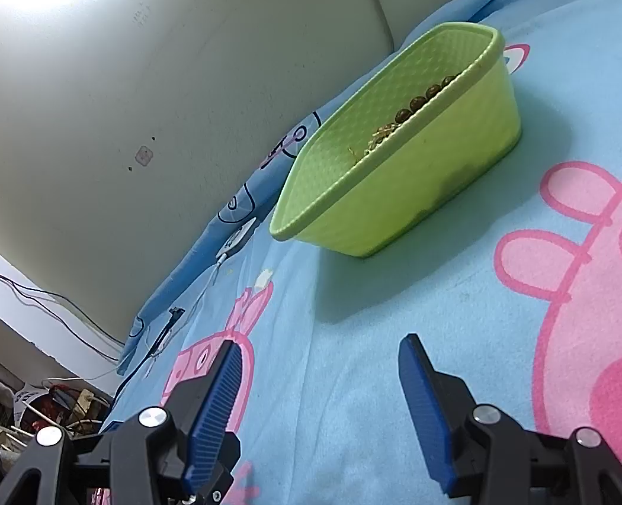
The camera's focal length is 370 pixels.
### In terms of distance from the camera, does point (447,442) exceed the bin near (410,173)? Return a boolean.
false

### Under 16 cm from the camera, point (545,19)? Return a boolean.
false

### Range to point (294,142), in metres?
0.459 m

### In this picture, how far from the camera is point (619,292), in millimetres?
81 mm

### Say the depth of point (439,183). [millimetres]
175 mm

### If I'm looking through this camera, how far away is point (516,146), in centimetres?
16.3 cm

